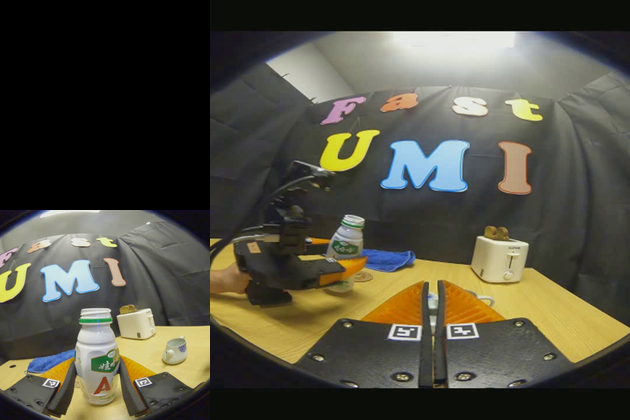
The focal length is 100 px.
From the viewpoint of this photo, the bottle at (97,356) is 85 millimetres away.
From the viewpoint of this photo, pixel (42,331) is 477 millimetres away.
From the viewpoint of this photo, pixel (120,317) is 608 millimetres away.
